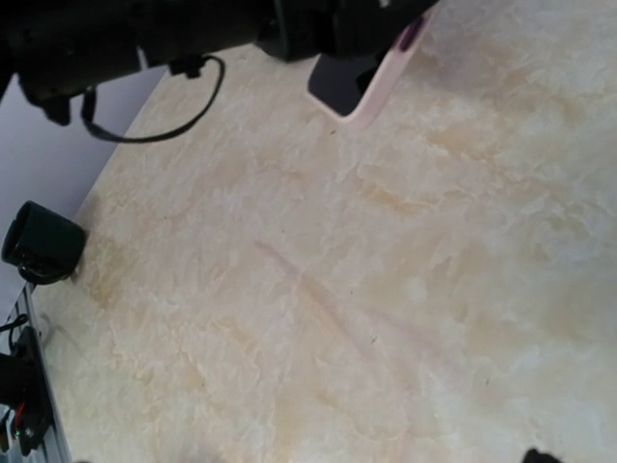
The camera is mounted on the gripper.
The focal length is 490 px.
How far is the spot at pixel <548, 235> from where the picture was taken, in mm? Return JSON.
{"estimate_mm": 238}

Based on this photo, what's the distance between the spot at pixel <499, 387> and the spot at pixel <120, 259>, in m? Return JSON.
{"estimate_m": 0.440}

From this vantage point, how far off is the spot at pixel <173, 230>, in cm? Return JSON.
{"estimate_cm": 48.5}

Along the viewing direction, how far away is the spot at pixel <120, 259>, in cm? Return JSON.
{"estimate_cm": 53.8}

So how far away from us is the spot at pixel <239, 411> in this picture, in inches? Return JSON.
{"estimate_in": 12.9}

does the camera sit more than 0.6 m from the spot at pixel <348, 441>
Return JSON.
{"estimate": false}

